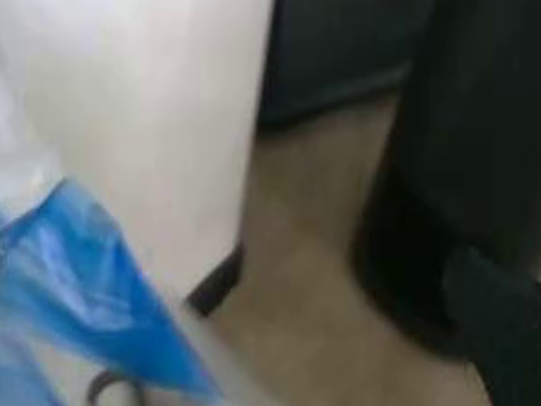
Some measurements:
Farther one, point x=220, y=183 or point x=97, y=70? Point x=220, y=183.
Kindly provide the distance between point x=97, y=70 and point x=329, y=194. 23.5 inches.
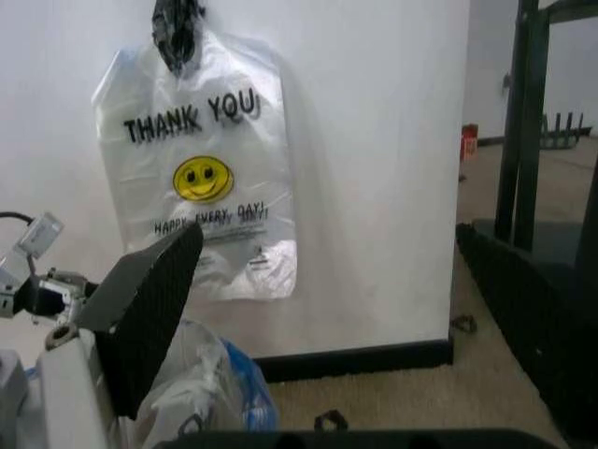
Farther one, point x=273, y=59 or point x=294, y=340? Point x=294, y=340.
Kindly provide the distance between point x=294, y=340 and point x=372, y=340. 6.9 inches.
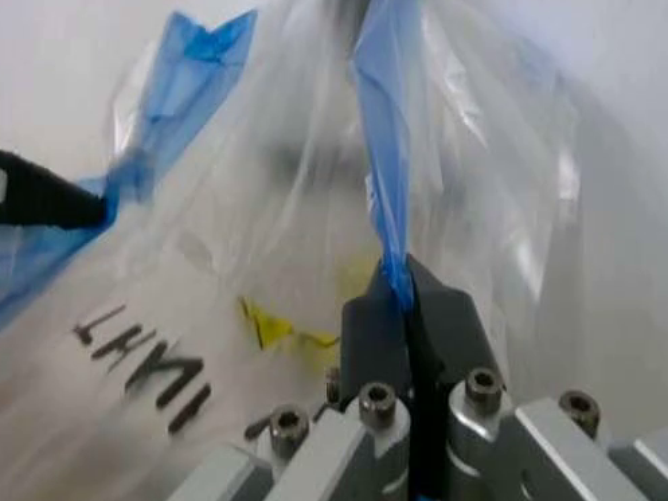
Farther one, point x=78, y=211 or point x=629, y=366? Point x=629, y=366.
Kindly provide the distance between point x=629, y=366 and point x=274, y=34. 15.0 inches.
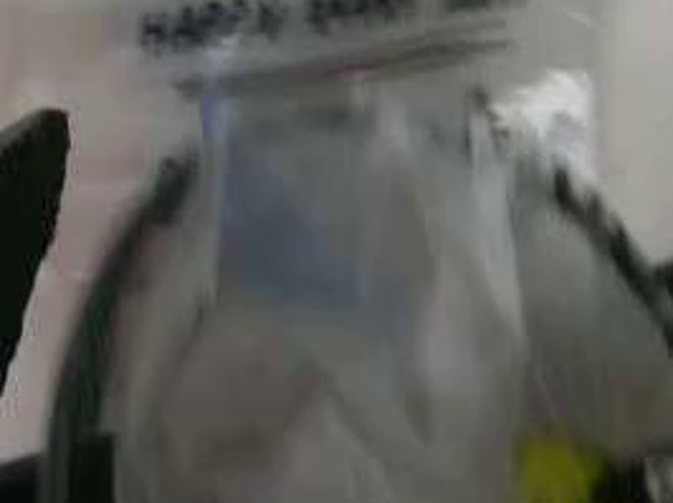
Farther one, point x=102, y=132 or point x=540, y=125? Point x=540, y=125.
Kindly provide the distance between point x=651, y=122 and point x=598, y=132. 2.3 inches.
